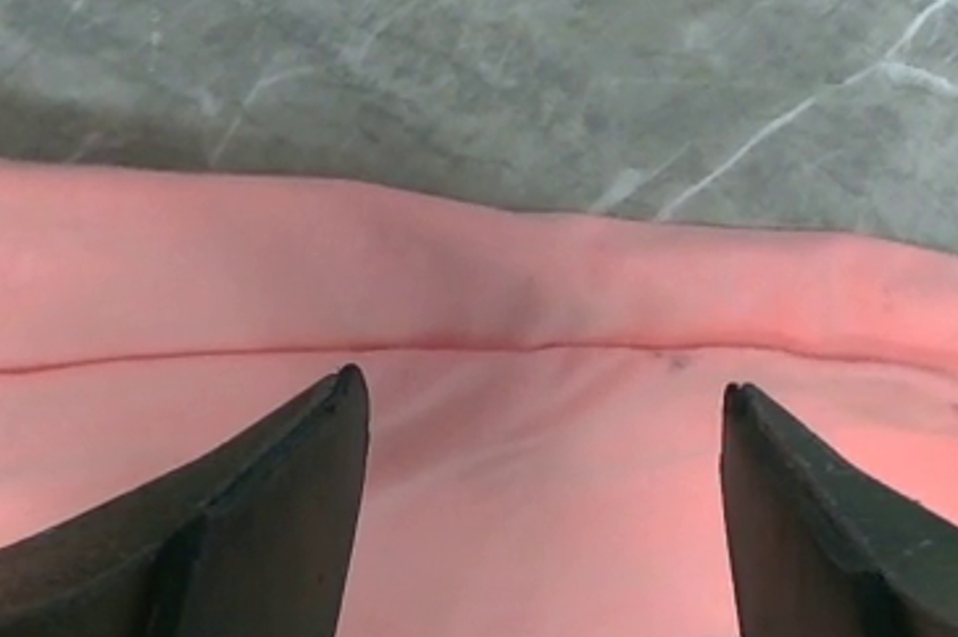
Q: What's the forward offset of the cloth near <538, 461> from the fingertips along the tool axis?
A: 42 mm
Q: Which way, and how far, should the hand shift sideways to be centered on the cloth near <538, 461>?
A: left 5 mm
